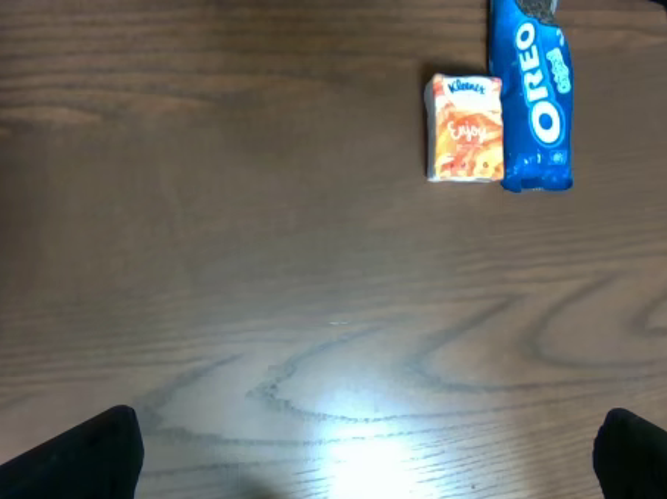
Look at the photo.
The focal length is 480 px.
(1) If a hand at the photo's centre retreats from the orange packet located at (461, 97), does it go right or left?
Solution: left
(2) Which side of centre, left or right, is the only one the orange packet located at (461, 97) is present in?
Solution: right
